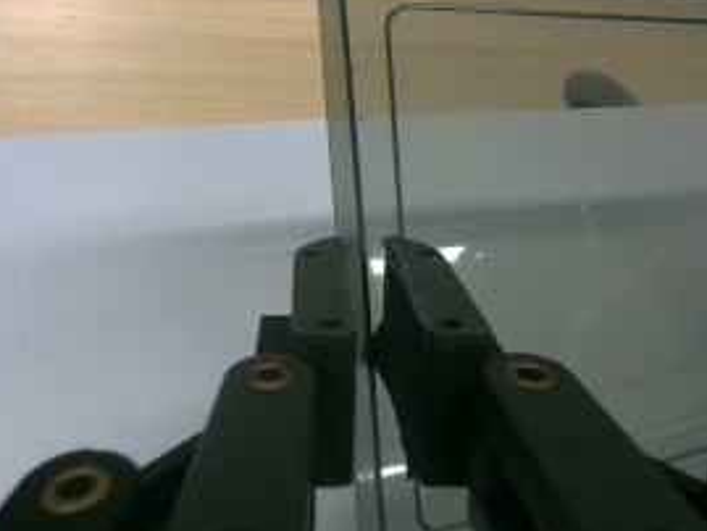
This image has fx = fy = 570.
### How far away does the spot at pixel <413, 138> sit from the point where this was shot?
Around 7.3 inches.

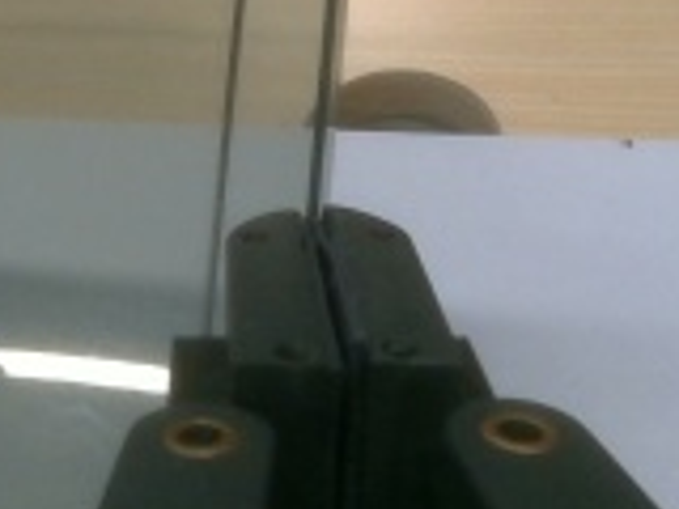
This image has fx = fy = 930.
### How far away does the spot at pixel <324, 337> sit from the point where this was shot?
Around 3.2 inches.

